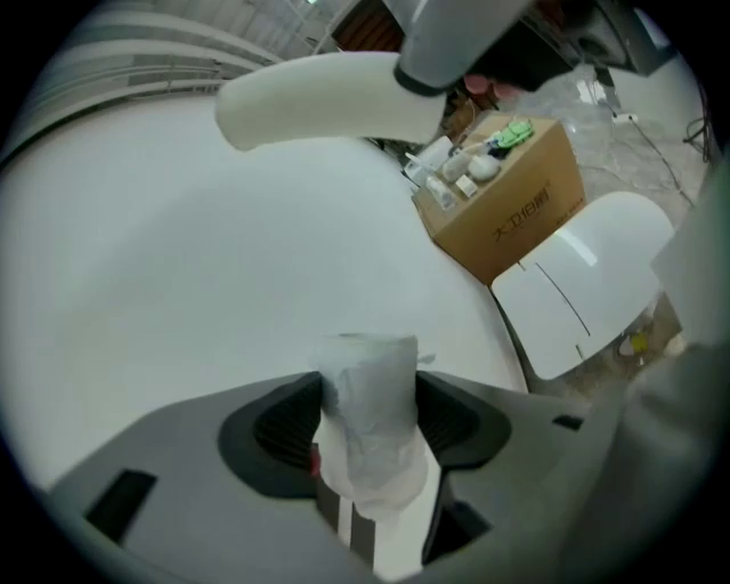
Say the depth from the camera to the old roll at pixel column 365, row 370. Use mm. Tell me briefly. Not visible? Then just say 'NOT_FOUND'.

About 73 mm.

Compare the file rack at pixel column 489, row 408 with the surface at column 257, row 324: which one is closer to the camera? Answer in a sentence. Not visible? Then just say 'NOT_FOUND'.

NOT_FOUND

